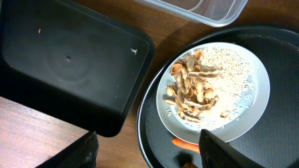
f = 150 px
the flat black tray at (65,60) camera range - 0.266m.
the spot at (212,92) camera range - 0.246m.
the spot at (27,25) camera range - 0.252m.
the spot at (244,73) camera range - 0.252m.
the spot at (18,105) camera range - 0.298m.
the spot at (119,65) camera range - 0.265m.
